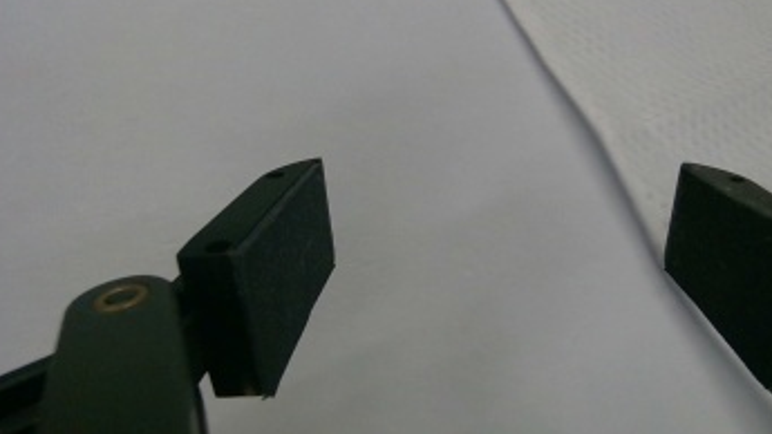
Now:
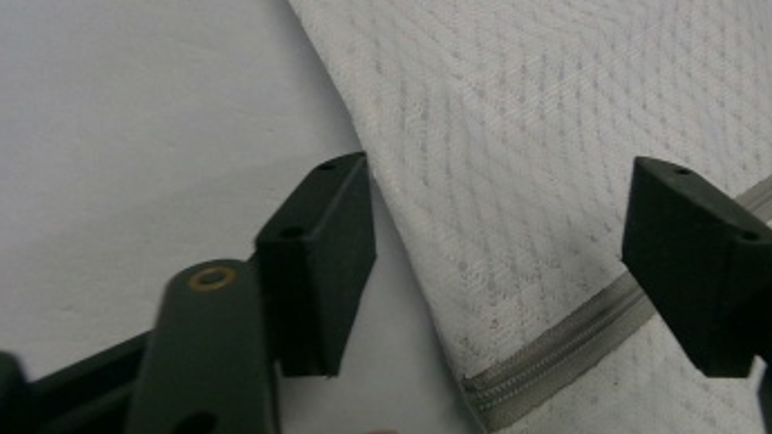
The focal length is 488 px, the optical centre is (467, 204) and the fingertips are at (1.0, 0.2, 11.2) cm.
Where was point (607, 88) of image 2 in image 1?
[723, 133]
